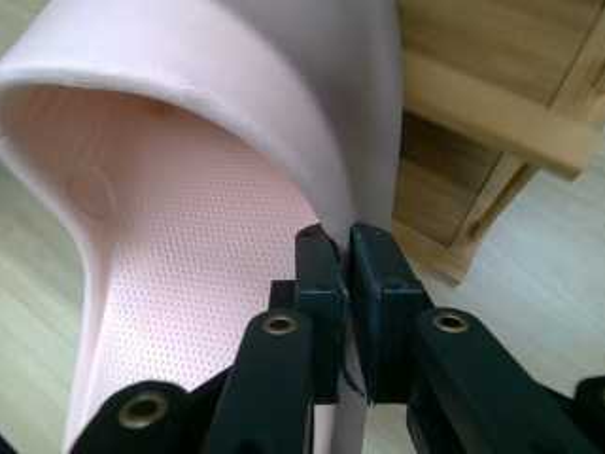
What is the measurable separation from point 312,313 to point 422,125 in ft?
1.09

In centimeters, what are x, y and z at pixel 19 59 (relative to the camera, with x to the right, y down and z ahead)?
(-5.7, -3.4, 8.3)

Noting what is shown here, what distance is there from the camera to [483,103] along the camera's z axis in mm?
161

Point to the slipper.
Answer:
[191,227]

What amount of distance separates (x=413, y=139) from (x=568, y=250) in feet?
0.51

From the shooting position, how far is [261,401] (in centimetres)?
5.4

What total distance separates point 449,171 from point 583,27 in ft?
0.61

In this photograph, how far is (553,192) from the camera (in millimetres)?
340

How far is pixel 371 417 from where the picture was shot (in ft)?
0.99

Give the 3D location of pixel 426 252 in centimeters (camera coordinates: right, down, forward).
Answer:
(9.9, 2.1, 32.8)

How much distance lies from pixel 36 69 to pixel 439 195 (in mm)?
315

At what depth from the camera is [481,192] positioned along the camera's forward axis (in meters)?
0.34

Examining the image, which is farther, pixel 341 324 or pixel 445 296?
pixel 445 296

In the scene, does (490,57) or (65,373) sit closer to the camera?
(490,57)

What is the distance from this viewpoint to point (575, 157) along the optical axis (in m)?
0.15

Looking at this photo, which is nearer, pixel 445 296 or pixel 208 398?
pixel 208 398

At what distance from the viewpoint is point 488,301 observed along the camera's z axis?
318mm

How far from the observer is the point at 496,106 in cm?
16.0
